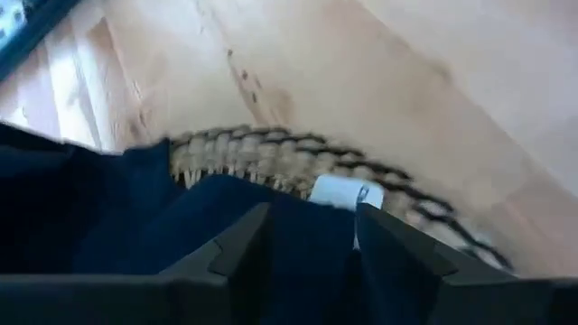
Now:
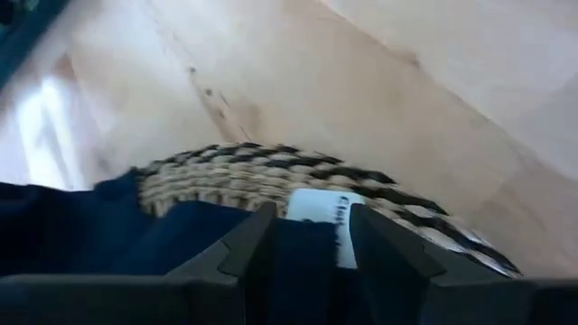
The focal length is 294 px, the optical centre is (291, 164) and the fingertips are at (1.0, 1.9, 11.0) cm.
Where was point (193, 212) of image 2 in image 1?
[224, 184]
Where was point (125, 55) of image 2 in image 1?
[163, 29]
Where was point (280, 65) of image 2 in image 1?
[316, 58]
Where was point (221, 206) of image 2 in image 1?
[249, 182]
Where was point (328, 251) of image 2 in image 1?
[346, 236]
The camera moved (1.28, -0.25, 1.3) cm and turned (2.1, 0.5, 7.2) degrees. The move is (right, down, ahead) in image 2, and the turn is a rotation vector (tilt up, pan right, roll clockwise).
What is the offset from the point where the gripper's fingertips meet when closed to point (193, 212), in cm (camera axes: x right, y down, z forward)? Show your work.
Same point in image 1: (224, 184)
Lens distortion: small
Without the rotation = (224, 184) rotated by (-2.1, -0.5, -7.2) degrees = (225, 203)
Parallax in x = 225 - 193 = 32 px
Pixels from centre = 225 - 291 = -66 px
Depth = (focal length * move right - pixels from centre * move ahead) / parallax = (294 * 1.28 - (-66) * 1.3) / 32 = (376.32 - (-85.8)) / 32 = 462.12 / 32 = 14.4 cm
Right of the camera = (x - centre x) * depth / focal length = (193 - 291) * 14.4 / 294 = -4.8 cm
Down from the camera = (y - centre y) * depth / focal length = (212 - 164) * 14.4 / 294 = 2.4 cm
Offset = (right, down, depth) - fingertips = (-4.8, 2.4, 14.4) - (1.0, 1.9, 11.0) = (-5.8, 0.5, 3.4) cm
Between the fingers? no
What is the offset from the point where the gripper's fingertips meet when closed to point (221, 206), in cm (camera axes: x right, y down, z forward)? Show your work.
Same point in image 1: (249, 182)
Lens distortion: small
Without the rotation = (249, 182) rotated by (-2.1, -0.5, -7.2) degrees = (250, 198)
Parallax in x = 250 - 221 = 29 px
Pixels from centre = 250 - 291 = -41 px
Depth = (focal length * move right - pixels from centre * move ahead) / parallax = (294 * 1.28 - (-41) * 1.3) / 29 = (376.32 - (-53.3)) / 29 = 429.62 / 29 = 14.8 cm
Right of the camera = (x - centre x) * depth / focal length = (221 - 291) * 14.8 / 294 = -3.5 cm
Down from the camera = (y - centre y) * depth / focal length = (206 - 164) * 14.8 / 294 = 2.1 cm
Offset = (right, down, depth) - fingertips = (-3.5, 2.1, 14.8) - (1.0, 1.9, 11.0) = (-4.5, 0.2, 3.8) cm
Between the fingers? no
